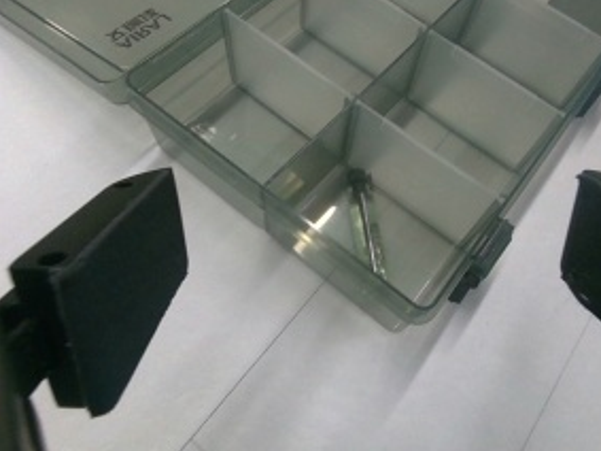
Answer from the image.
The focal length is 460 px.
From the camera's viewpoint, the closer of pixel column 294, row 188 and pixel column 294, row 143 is pixel column 294, row 188.
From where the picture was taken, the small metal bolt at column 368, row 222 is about 189 mm away.
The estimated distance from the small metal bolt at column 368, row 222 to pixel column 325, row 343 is 52 mm.
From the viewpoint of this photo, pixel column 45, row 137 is 206 mm away.
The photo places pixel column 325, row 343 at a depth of 170 mm.
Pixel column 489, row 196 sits 150 mm from the camera.
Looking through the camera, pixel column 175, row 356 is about 168 mm away.
